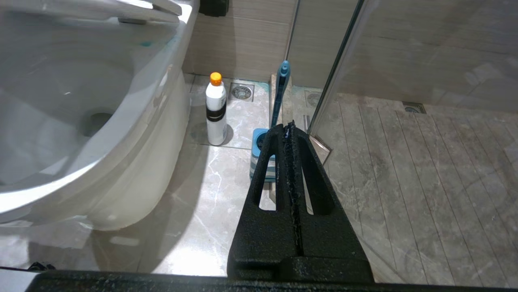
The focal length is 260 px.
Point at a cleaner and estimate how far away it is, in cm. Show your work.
Position in the image: (215, 92)
Edge pixels: (206, 108), (226, 108)
Size in the image = 226 - 206 = 20 px
Actual size ≈ 6.1 cm
Depth = focal length * actual size / size in the image = 260 * 6.1 / 20 = 79.3 cm
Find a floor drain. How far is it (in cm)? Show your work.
Position in the image: (241, 91)
Edge pixels: (230, 90), (252, 93)
Size in the image = sqrt((252 - 230)^2 + (93 - 90)^2) = 22 px
Actual size ≈ 9.1 cm
Depth = focal length * actual size / size in the image = 260 * 9.1 / 22 = 107.5 cm
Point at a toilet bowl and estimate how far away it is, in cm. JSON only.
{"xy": [94, 98], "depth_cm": 66.2}
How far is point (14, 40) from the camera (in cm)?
53.4
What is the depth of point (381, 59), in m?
0.390
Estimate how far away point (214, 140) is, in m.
0.883
